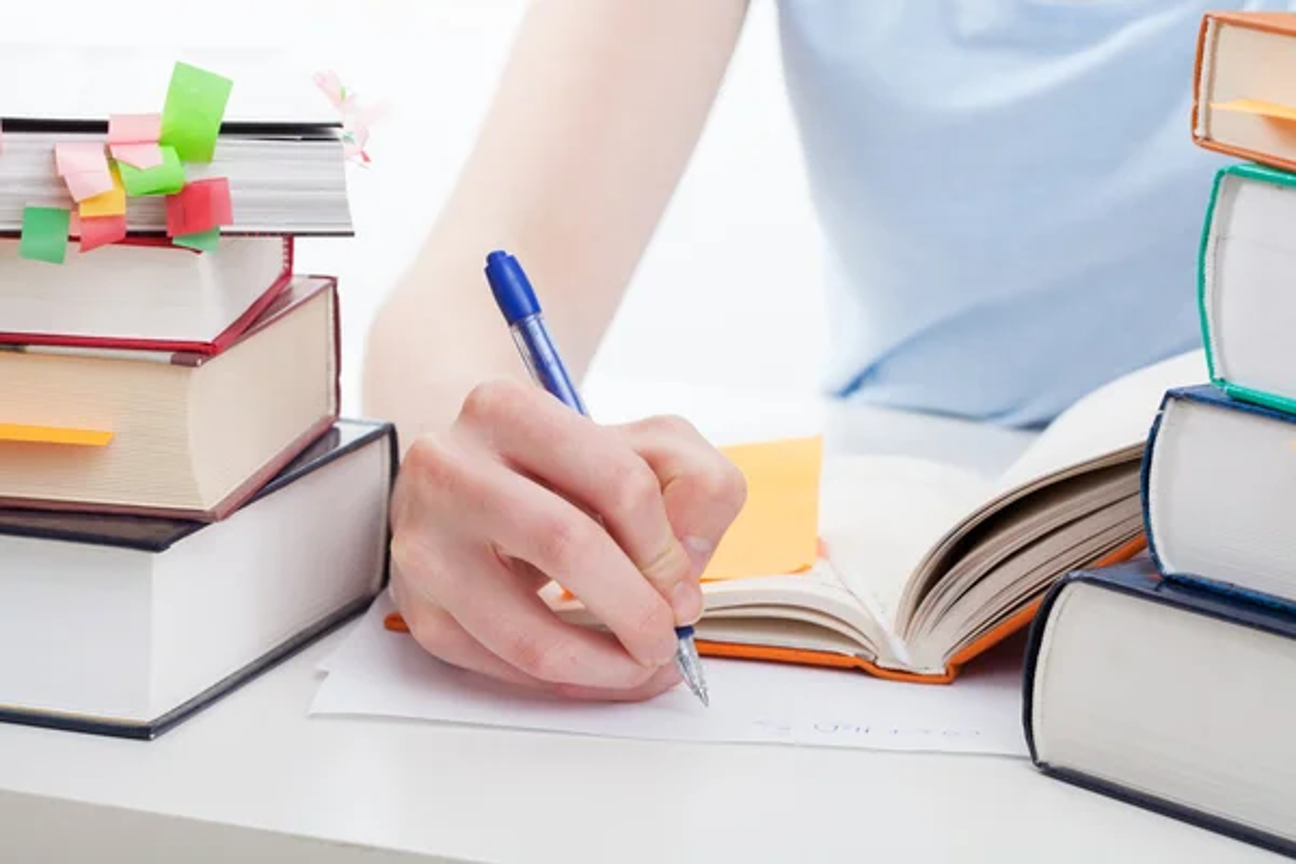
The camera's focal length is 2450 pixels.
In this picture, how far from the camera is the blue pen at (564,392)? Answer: 69.8 cm
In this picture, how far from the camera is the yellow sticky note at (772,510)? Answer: 76.9 cm
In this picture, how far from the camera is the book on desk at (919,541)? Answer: 76.1 cm
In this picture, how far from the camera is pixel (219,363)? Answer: 66.1 cm
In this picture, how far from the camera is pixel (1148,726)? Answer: 62.6 cm
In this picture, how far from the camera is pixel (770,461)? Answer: 81.9 cm
